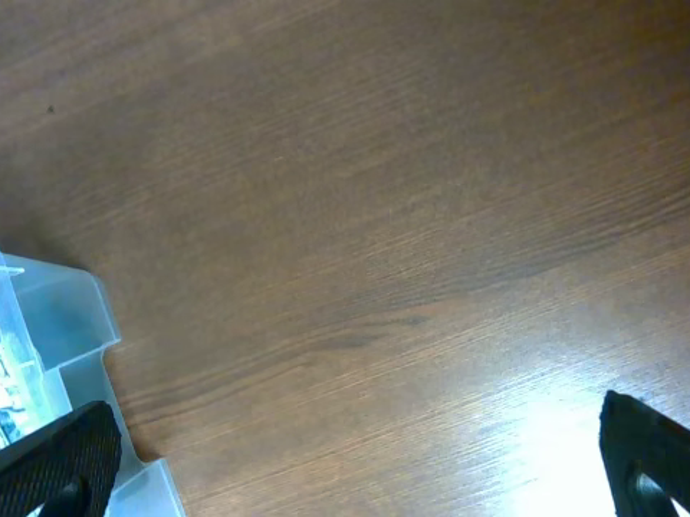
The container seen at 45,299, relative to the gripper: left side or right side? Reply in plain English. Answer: Compared with the jaws, the container seen at 45,299 is off to the left.
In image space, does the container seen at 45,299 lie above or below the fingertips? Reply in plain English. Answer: In the image, the container seen at 45,299 is above the fingertips.
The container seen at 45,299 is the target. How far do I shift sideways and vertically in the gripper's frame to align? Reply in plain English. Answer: To line the gripper up with the container seen at 45,299 in its own frame, it should move 18.9 centimetres left and 7.7 centimetres down.
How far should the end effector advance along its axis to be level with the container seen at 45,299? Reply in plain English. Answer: The along-axis distance from the fingertips to the container seen at 45,299 works out to 18.5 centimetres.
